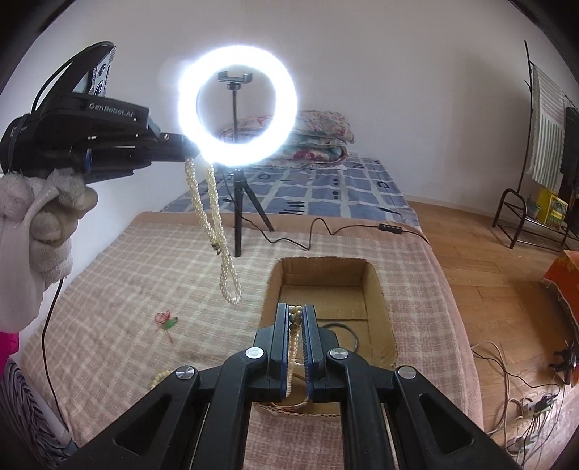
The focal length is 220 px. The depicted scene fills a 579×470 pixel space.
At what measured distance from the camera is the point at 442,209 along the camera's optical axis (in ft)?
4.853

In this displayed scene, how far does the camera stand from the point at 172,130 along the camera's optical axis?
78.4 centimetres

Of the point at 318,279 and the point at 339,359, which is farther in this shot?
the point at 318,279

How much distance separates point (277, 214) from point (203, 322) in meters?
0.412

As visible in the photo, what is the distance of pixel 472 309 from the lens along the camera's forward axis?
699mm

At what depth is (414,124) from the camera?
123.3 cm

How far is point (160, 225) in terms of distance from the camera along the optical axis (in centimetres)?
65.5

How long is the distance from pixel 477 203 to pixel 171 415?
219.2cm

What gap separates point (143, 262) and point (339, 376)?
1.936 feet

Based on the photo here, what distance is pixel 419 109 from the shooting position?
3.777 ft

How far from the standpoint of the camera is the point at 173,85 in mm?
681

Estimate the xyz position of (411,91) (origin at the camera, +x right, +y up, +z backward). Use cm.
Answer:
(84.3, 112.1, -108.9)

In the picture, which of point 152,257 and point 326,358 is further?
point 152,257

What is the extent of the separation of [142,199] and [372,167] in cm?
124.0

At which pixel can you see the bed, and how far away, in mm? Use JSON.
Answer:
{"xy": [126, 289], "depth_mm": 414}

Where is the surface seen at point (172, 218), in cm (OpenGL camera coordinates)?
(-41.3, 11.6, -69.0)

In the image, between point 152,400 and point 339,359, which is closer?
point 152,400

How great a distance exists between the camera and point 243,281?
441 mm
